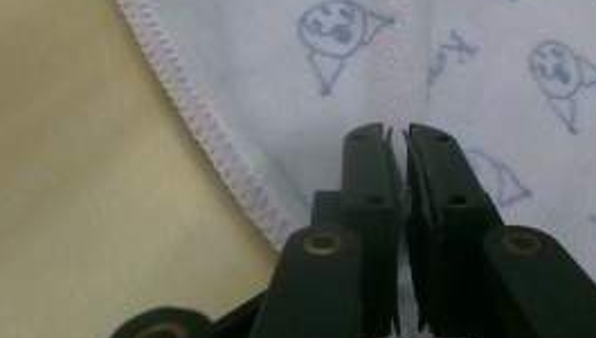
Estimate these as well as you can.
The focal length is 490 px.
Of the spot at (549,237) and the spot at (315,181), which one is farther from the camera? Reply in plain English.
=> The spot at (315,181).
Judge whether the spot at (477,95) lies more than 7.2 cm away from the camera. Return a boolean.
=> true
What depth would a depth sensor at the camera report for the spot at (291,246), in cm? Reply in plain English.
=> Close to 7.0 cm.
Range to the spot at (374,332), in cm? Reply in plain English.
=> Approximately 8.0 cm.
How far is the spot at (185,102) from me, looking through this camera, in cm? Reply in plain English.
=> I'd say 10.0 cm.
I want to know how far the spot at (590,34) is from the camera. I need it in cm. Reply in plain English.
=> Its depth is about 15.3 cm.
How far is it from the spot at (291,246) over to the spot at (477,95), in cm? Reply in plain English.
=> My estimate is 8.6 cm.
